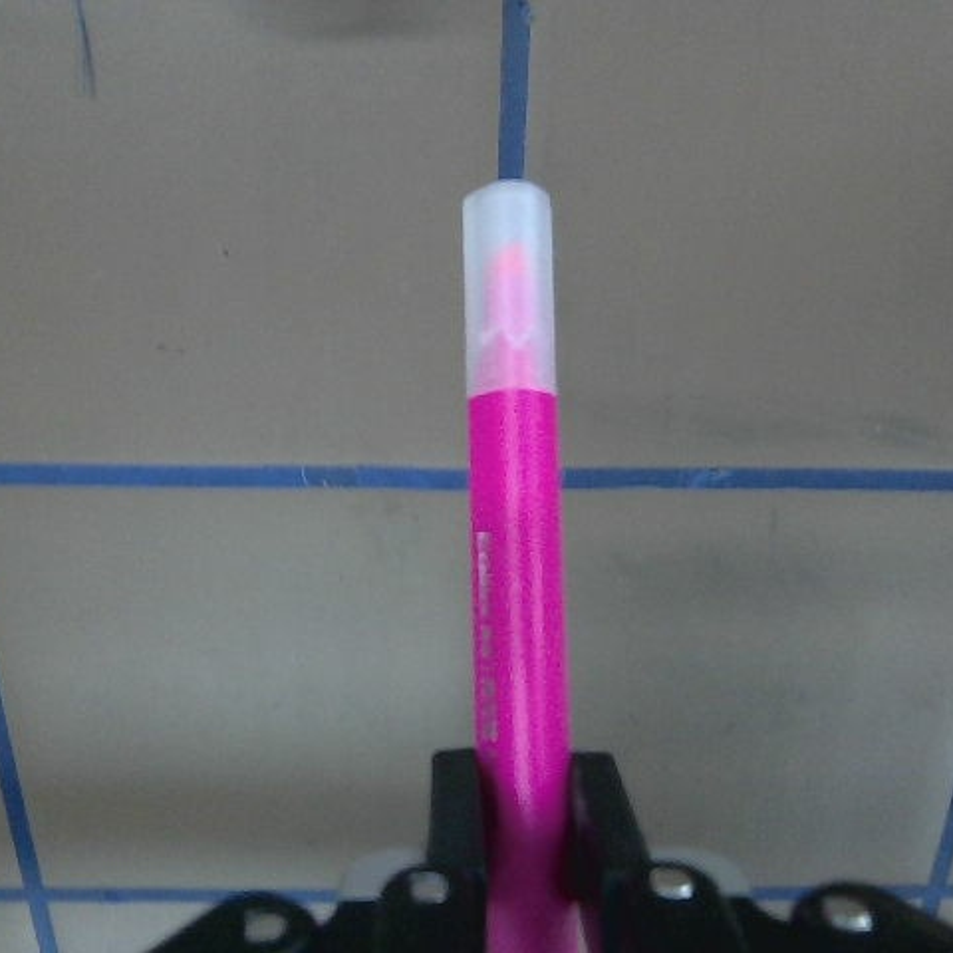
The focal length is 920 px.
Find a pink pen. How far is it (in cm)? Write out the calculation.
Position in the image: (515, 465)
Opposite edges: (472, 569), (560, 565)
Size in the image = √((560 - 472)² + (569 - 565)²) = 88 px
Actual size ≈ 1.4 cm
Depth = focal length · actual size / size in the image = 920 · 1.4 / 88 = 14.6 cm
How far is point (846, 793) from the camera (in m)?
0.467
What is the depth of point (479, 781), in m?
0.140
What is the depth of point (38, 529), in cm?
40.5
